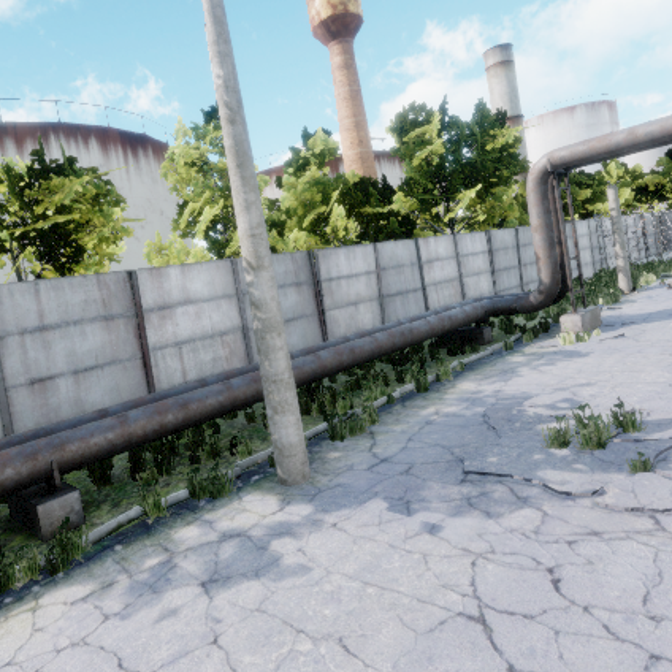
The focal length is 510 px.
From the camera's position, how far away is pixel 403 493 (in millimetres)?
6655

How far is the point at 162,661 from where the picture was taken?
414cm

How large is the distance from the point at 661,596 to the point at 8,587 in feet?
20.8

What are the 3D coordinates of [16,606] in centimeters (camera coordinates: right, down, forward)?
(-336, 282, 515)

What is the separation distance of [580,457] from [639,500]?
1.37 meters

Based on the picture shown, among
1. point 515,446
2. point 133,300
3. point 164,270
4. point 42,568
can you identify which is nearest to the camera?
point 42,568

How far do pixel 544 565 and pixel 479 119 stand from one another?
22.9m

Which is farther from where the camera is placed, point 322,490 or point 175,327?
point 175,327

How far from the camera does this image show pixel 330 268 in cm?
1528

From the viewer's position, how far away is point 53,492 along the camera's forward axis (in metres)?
6.82

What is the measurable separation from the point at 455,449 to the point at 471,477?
1.07 m

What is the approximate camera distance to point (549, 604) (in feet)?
14.3

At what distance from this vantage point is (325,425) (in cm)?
972

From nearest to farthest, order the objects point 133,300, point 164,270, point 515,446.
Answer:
point 515,446 < point 133,300 < point 164,270

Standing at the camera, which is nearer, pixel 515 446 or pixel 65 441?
pixel 65 441

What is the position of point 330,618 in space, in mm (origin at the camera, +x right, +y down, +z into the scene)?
(-74, 2379, 4450)

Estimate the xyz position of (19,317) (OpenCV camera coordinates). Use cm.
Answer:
(-589, -35, 885)

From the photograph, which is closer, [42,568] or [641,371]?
[42,568]

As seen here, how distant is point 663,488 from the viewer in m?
5.91

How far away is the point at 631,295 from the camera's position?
22.5 meters

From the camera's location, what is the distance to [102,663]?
4.19 metres

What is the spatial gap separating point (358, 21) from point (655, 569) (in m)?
78.8

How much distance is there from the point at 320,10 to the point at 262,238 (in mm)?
74011
